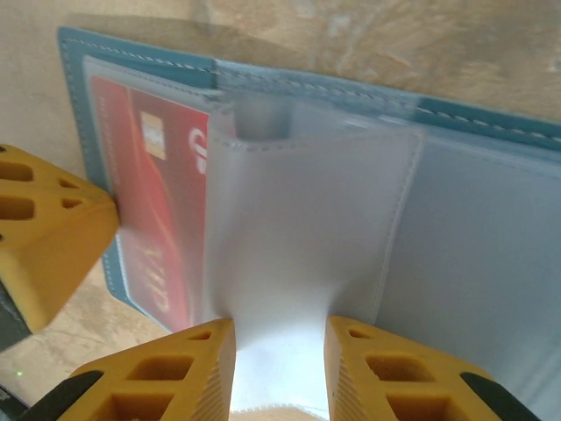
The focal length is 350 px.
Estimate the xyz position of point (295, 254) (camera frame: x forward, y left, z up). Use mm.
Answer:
(82, -4, -11)

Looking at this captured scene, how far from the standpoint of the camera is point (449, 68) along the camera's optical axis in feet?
0.205

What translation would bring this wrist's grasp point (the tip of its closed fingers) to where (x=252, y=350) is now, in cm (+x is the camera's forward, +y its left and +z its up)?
(0.6, 0.8, -0.7)

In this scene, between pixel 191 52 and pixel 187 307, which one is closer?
pixel 191 52

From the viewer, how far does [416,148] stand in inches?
2.66

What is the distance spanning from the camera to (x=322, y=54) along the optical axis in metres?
0.071

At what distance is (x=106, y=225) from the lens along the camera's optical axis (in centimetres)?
11.1

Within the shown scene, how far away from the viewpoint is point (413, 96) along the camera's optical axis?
2.63 inches

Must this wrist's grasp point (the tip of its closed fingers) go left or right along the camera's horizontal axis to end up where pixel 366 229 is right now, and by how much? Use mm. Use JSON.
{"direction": "right", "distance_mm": 19}

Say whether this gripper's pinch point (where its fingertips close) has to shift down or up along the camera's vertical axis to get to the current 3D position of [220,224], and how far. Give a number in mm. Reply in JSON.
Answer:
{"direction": "up", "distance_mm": 30}

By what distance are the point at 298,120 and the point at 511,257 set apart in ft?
0.169

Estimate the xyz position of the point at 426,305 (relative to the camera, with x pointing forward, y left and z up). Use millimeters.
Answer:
(81, -35, -23)

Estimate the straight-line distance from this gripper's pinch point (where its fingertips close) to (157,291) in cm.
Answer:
5.4

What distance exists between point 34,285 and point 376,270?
8.7 centimetres

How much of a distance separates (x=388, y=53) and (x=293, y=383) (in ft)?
0.314

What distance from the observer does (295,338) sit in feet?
0.314

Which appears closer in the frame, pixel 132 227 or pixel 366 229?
pixel 366 229

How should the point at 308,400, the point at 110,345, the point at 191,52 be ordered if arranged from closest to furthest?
the point at 191,52, the point at 308,400, the point at 110,345

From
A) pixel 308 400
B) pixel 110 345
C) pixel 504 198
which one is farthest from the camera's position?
pixel 110 345

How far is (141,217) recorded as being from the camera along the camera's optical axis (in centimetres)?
10.9

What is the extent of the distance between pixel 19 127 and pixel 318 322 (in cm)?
13.4

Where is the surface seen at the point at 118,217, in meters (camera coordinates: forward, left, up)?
(0.118, 0.055, -0.003)

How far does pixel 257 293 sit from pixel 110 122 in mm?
65

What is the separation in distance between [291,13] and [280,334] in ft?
0.259

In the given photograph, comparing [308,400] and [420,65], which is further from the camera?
[308,400]

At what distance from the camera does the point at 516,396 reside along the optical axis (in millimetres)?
83

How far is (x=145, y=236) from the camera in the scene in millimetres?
113
